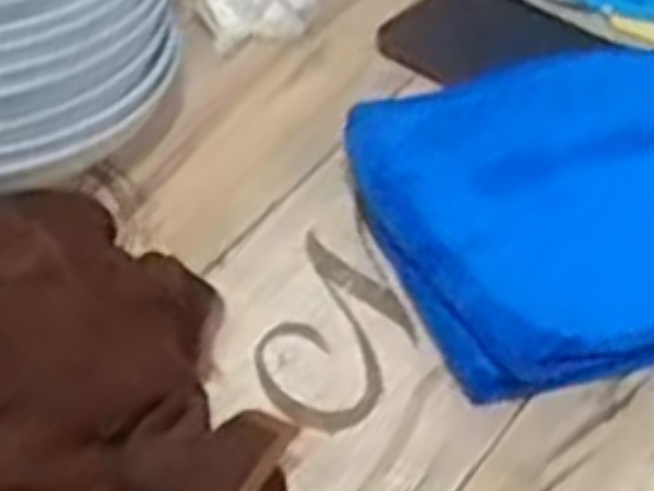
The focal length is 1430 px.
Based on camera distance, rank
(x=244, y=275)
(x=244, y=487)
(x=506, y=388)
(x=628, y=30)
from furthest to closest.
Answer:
1. (x=628, y=30)
2. (x=244, y=275)
3. (x=506, y=388)
4. (x=244, y=487)

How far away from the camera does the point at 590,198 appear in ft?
1.983

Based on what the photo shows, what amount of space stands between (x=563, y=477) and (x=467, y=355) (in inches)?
2.52

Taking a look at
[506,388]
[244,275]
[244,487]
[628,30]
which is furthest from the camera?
[628,30]

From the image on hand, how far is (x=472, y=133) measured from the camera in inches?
24.97

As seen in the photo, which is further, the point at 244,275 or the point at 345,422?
the point at 244,275

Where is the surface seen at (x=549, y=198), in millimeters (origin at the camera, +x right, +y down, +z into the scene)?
(94, -20, 603)

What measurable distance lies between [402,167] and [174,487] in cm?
18.3

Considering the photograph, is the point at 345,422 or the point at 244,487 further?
the point at 345,422

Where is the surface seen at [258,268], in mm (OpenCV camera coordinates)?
(-29, 10, 607)

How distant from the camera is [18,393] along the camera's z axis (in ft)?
1.698

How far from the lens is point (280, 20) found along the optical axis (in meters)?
0.728

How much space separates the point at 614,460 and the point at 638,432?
0.018 m

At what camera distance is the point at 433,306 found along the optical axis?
1.887ft

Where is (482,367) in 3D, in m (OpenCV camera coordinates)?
(0.060, 0.047, 0.546)

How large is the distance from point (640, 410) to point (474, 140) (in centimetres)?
15.0

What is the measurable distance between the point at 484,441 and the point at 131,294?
0.479ft

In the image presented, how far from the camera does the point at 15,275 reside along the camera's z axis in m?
0.550

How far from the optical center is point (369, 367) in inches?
22.16

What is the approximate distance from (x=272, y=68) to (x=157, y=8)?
0.111 m

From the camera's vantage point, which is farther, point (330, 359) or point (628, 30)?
point (628, 30)

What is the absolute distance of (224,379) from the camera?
0.557 m

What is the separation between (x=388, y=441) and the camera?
528mm
